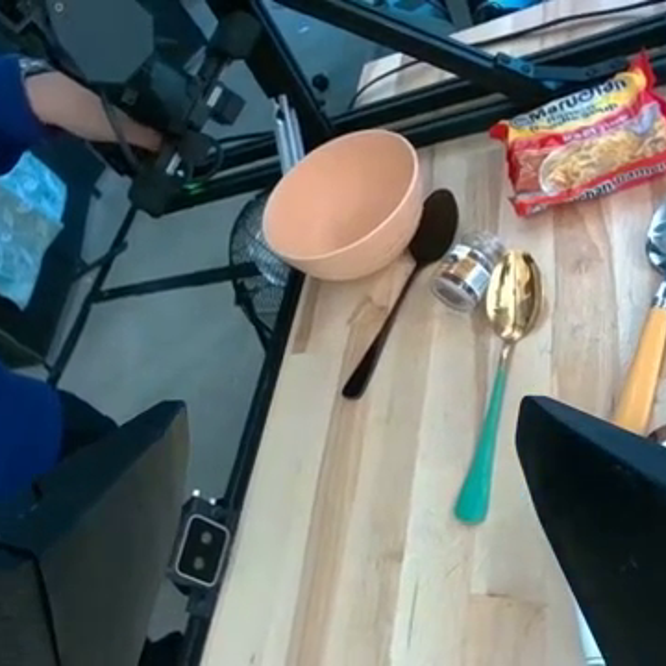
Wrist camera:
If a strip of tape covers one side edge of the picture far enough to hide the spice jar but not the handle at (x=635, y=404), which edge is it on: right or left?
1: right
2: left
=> 2
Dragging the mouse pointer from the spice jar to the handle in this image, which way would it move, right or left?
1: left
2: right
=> 2
